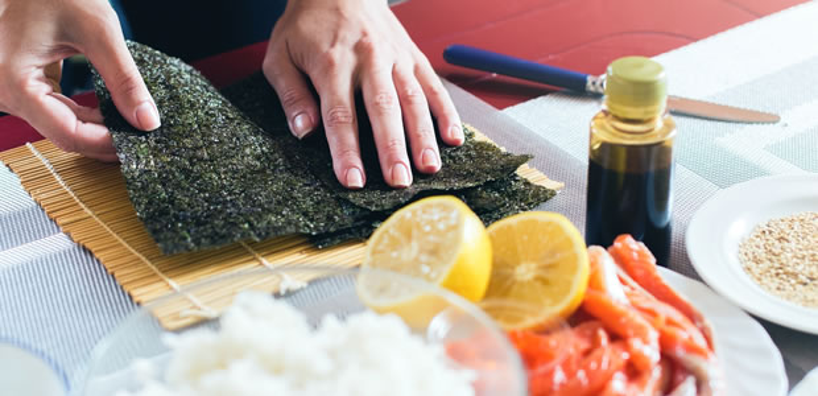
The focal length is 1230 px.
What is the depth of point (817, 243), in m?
0.652
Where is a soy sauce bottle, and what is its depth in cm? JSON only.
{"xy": [631, 157], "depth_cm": 61.5}
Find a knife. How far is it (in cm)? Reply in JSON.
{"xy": [589, 83], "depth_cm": 85.1}
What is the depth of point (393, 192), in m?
0.718
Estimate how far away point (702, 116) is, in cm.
81.9
